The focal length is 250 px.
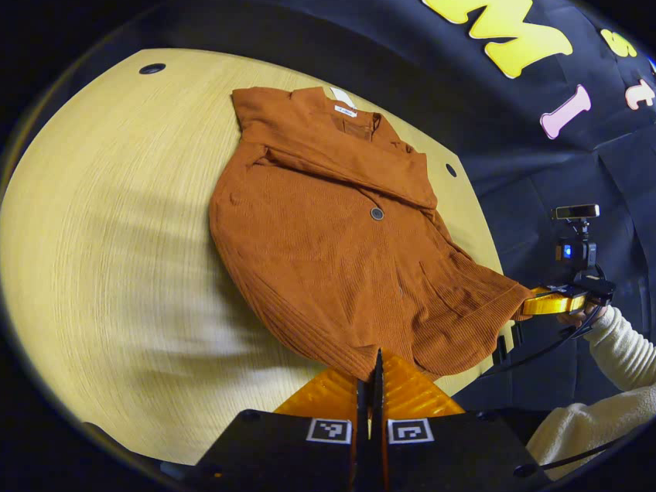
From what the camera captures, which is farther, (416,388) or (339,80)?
(339,80)

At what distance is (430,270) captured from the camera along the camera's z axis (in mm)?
305

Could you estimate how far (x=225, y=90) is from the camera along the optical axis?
0.875 feet

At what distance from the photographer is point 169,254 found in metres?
0.176

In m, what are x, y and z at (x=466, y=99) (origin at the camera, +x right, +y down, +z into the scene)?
(0.276, -0.371, 0.386)

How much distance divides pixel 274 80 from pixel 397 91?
0.808ft

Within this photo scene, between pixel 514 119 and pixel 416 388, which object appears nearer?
pixel 416 388

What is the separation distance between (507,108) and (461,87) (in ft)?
0.472

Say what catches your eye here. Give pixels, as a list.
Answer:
- tabletop (114, 279)
- garment (346, 240)

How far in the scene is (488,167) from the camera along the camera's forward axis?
0.601 metres

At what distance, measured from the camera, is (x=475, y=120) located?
44.5cm

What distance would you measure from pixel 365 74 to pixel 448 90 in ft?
0.576

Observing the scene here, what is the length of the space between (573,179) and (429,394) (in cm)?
84.5

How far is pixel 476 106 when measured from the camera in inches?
15.71

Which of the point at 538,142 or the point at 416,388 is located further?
the point at 538,142

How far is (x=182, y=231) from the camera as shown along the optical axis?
188mm

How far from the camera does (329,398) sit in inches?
3.26

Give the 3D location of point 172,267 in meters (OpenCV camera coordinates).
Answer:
(-0.130, 0.018, 0.174)
